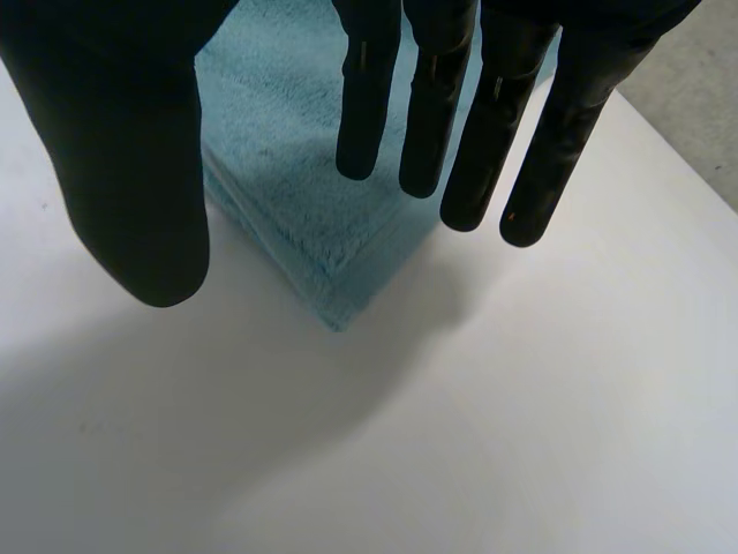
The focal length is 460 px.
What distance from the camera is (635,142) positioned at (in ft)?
1.67

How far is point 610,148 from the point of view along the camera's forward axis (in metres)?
0.48

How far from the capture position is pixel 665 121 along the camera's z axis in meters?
0.54

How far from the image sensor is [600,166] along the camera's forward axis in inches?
18.18

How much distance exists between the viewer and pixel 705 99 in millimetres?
508

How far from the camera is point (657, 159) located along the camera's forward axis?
1.672 feet

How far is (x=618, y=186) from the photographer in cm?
45.8

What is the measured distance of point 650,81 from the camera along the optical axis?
53.5 centimetres

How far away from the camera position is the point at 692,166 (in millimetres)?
533
